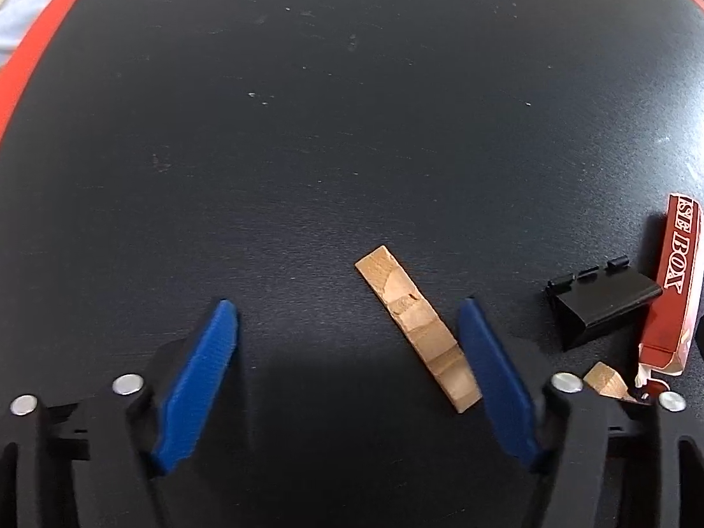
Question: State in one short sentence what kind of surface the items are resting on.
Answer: They are resting on a smooth black tabletop with a red edge.

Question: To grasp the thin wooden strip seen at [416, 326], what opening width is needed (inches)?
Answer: approximately 0.5 inches

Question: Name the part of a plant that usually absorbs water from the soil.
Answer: The roots

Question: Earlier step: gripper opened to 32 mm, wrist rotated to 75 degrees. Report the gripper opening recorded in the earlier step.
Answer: 32 mm

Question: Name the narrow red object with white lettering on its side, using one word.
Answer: Box

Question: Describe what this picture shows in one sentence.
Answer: A gripper with two blue-padded fingers is positioned near a thin tan strip, with a black clip and a narrow red box off to the right.

